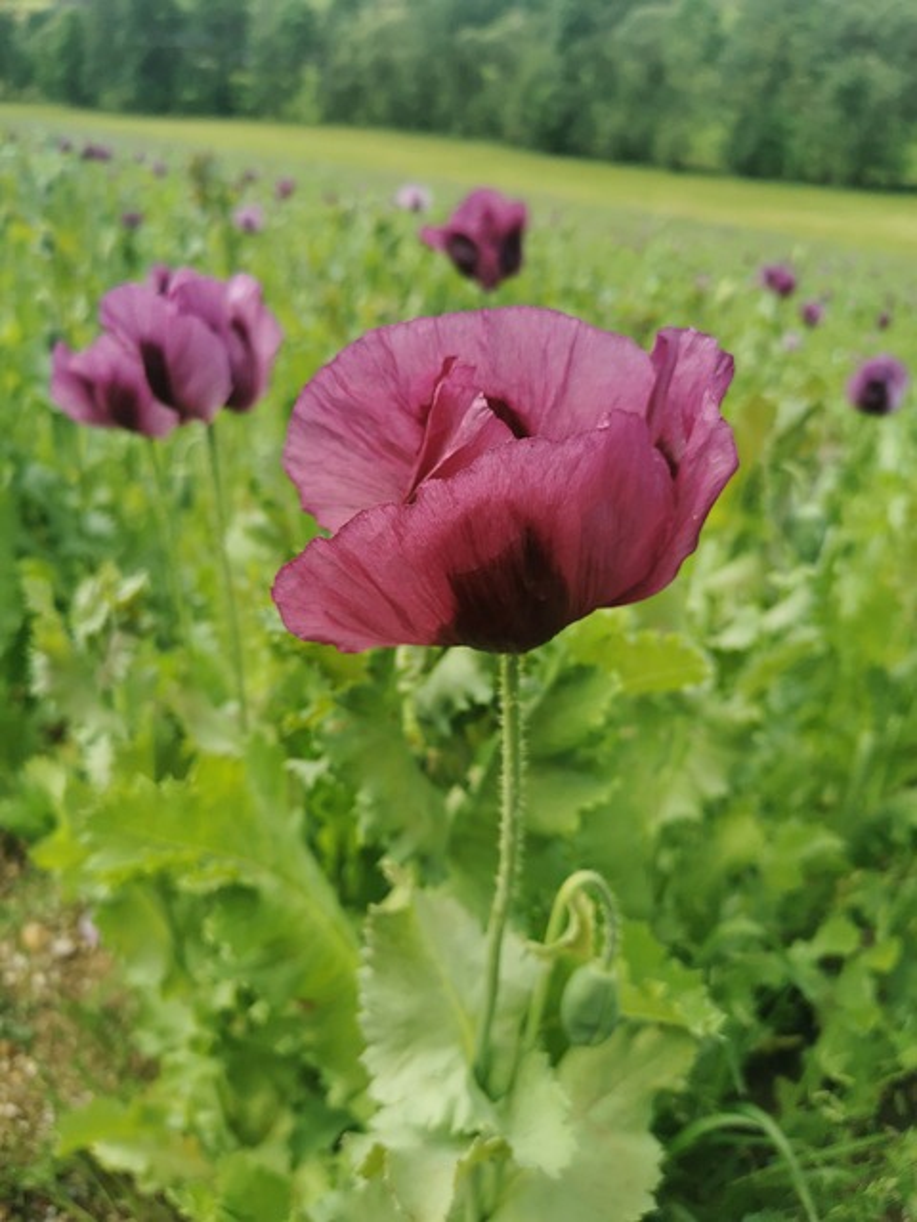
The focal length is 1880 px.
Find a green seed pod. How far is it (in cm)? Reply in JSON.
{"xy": [589, 1005], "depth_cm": 43.3}
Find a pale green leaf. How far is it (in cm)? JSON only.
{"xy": [434, 1009], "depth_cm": 48.4}
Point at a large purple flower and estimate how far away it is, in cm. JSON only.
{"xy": [499, 476], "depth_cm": 35.0}
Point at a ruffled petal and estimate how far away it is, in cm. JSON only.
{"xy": [491, 547], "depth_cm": 36.1}
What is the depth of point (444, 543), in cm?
35.8
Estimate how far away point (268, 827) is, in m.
0.562
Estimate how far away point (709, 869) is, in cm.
70.3
